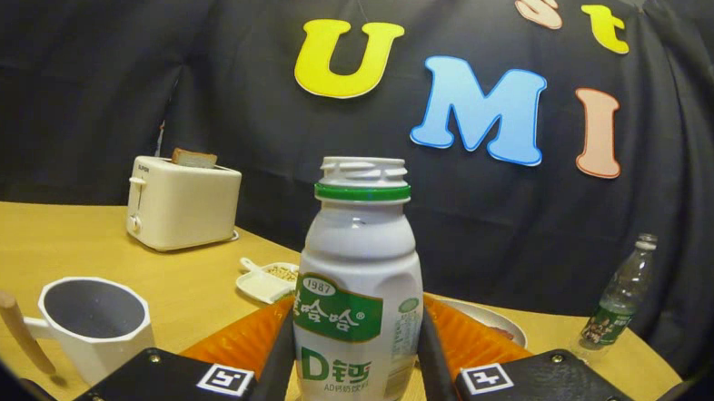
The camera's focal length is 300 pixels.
(1) I wonder if the small white dish seen at 267,281 is further away from the camera than the white juice bottle seen at 358,298.
Solution: Yes.
(2) Who's farther from the camera here, the point at 442,232 or the cream toaster seen at 181,202?
Solution: point at 442,232
(3) Let me know whether the point at 233,120 is farther from the camera than 0.32 m.
Solution: Yes.
(4) Give me the depth of the point at 315,209. (in m) Leave out the unit.
Solution: 0.728
(5) From the camera, how far is the point at 230,36? (in m) Leave out the unit.
Solution: 0.800
(6) How much distance lies between the cream toaster seen at 181,202 and the point at 432,282, point to point? (in m) Leave out the unit.
Solution: 0.565
